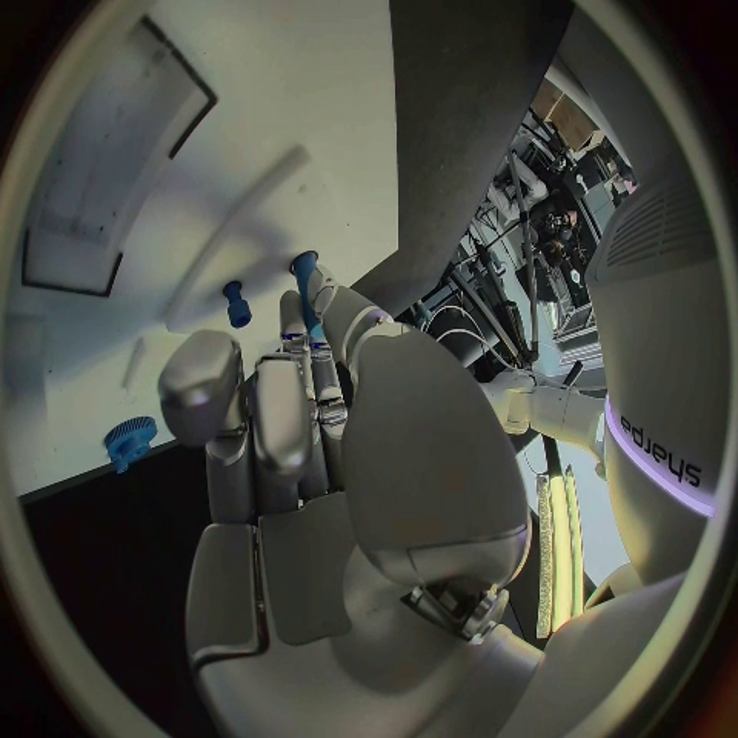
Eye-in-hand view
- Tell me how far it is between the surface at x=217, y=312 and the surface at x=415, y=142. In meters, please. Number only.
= 0.159
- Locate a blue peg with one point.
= x=302, y=279
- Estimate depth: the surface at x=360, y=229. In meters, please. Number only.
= 0.152
